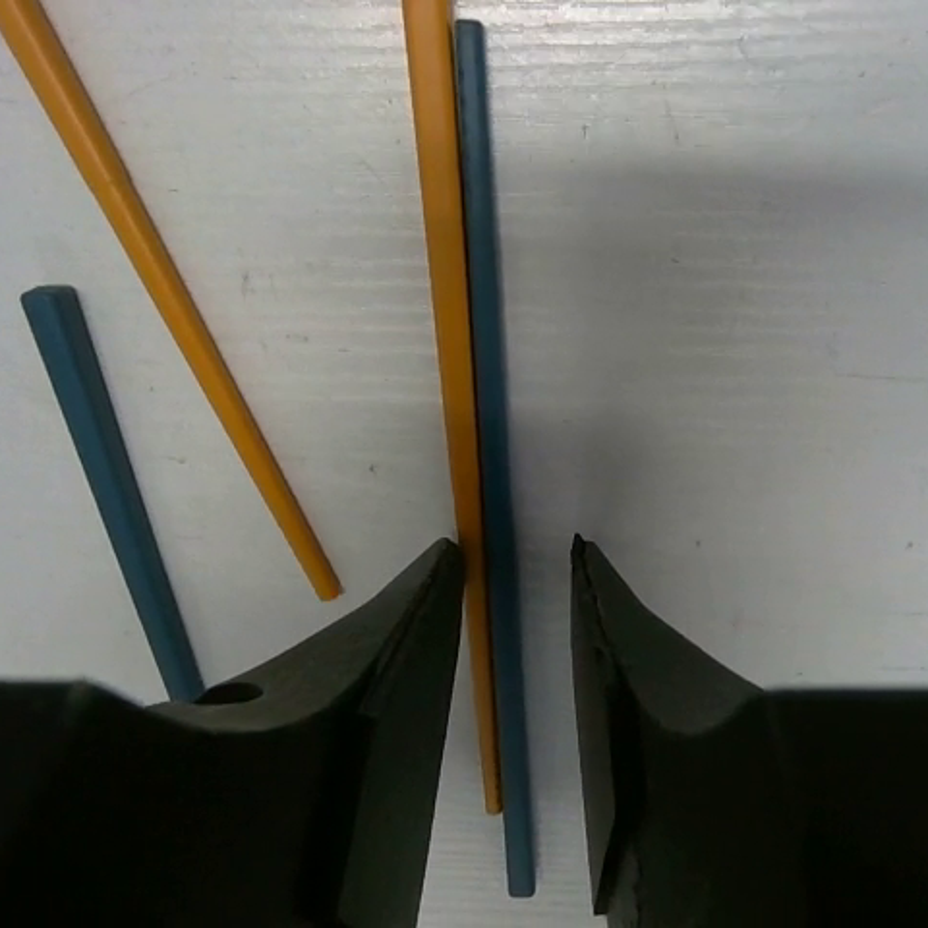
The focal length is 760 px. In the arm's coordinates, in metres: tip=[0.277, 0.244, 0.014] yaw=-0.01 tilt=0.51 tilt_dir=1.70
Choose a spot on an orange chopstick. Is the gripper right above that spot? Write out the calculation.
Orange chopstick: pixel (434, 33)
Where the gripper would land: (517, 553)
Offset right in the image ≈ -0.012 m
Offset up in the image ≈ 0.091 m
Image right, in the arm's axes = (cos(yaw), sin(yaw)) = (cos(-0.01), sin(-0.01)) = (1.000, -0.010)
Image up, in the arm's axes = (-sin(yaw), cos(yaw)) = (0.010, 1.000)
Move = offset right × image right + offset up × image up = -0.012 × (1.000, -0.010) + 0.091 × (0.010, 1.000) = (-0.011, 0.091) m
Goal = tip + move = (0.277, 0.244) + (-0.011, 0.091) = (0.266, 0.335) m
Length of the move = √((-0.011)² + 0.091²) = 0.092 m
Lined up (within 0.02 m)? 0.092 ≥ 0.02, so no
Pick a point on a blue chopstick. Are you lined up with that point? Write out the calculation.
Blue chopstick: pixel (55, 318)
Where the gripper would land: (517, 553)
Offset right in the image ≈ -0.081 m
Offset up in the image ≈ 0.047 m
Image right, in the arm's axes = (cos(yaw), sin(yaw)) = (cos(-0.01), sin(-0.01)) = (1.000, -0.010)
Image up, in the arm's axes = (-sin(yaw), cos(yaw)) = (0.010, 1.000)
Move = offset right × image right + offset up × image up = -0.081 × (1.000, -0.010) + 0.047 × (0.010, 1.000) = (-0.081, 0.048) m
Goal = tip + move = (0.277, 0.244) + (-0.081, 0.048) = (0.196, 0.292) m
Length of the move = √((-0.081)² + 0.048²) = 0.094 m
Lined up (within 0.02 m)? 0.094 ≥ 0.02, so no
